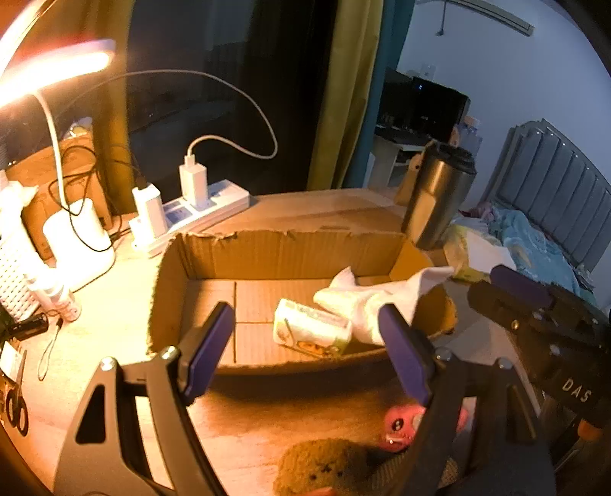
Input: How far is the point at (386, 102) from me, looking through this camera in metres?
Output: 1.200 m
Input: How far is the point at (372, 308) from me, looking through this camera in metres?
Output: 0.195 m
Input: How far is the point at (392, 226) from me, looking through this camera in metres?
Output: 0.397 m
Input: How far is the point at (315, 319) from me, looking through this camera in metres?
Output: 0.185 m
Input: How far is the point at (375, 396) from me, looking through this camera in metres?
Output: 0.182 m
